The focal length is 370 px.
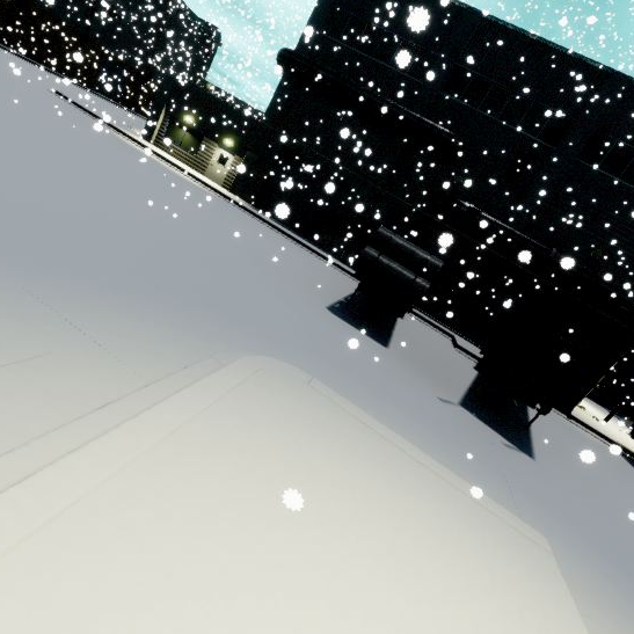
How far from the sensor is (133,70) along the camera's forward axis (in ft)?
161

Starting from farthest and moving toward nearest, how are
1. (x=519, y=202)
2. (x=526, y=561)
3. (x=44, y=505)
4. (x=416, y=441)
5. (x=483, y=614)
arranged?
(x=519, y=202), (x=416, y=441), (x=526, y=561), (x=483, y=614), (x=44, y=505)

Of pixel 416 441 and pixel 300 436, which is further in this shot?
pixel 416 441

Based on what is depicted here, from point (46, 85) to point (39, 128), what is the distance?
64.2ft

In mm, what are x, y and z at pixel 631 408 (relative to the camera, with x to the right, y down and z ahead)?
(24632, 7202, 30308)

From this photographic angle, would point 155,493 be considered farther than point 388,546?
No

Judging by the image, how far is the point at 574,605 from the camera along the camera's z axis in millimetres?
4739

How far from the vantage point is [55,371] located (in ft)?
12.6

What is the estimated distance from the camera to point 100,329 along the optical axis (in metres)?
4.86

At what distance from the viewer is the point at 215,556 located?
2.78m

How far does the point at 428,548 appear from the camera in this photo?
4.18m

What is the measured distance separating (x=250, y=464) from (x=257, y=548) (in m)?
0.90

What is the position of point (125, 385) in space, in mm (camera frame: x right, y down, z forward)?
(-2233, 797, 4237)

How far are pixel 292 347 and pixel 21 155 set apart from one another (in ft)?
29.4

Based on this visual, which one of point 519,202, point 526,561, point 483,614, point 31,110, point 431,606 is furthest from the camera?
point 519,202

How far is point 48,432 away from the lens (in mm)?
3123

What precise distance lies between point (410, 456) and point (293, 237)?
697 inches

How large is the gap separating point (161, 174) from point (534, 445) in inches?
767

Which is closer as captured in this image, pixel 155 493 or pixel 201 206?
pixel 155 493

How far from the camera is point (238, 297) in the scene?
878 cm

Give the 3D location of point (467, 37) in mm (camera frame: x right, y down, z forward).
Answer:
(8040, -14992, 20093)

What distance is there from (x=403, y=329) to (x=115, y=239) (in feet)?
38.3

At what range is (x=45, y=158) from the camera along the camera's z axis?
10453 mm
